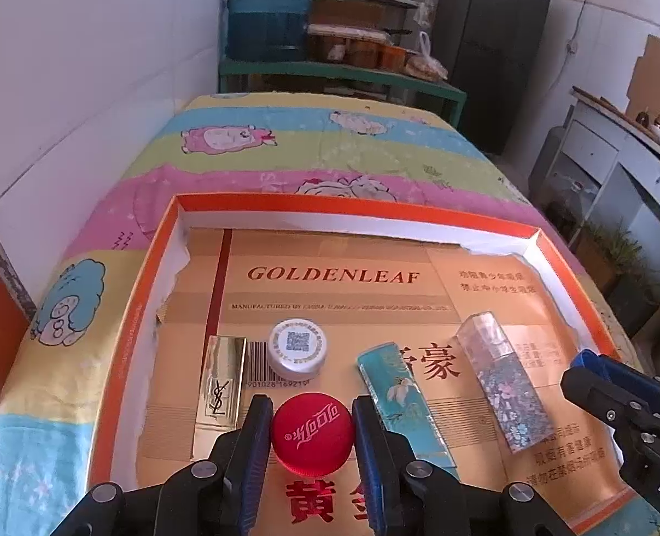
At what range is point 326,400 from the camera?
112 millimetres

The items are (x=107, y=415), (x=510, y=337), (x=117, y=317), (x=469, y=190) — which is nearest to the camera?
(x=107, y=415)

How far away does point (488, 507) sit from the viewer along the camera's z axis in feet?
0.20

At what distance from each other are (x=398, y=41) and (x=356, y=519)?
2371 mm

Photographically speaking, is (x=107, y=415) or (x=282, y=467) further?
(x=282, y=467)

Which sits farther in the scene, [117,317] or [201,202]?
[201,202]

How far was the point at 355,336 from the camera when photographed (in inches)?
7.11

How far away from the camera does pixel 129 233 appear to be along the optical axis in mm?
226

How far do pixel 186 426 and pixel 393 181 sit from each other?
29.5 cm

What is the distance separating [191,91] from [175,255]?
552 mm

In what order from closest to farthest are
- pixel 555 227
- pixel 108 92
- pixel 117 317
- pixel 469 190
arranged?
pixel 117 317
pixel 108 92
pixel 469 190
pixel 555 227

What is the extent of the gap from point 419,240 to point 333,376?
0.14 metres

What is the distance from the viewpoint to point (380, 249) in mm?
244

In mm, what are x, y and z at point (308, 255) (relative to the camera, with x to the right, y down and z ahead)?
(-14, -9, 227)

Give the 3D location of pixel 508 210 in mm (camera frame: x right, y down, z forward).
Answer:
(207, -73, 353)

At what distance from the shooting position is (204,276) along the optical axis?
20.1cm

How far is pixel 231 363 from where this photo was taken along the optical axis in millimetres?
138

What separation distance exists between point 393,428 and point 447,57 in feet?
7.29

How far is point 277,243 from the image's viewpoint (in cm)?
23.2

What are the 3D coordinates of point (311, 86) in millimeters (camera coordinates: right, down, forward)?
(-85, -965, 1594)

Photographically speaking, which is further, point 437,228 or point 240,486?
point 437,228

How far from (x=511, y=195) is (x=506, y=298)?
231 millimetres

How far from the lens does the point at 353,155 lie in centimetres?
37.5
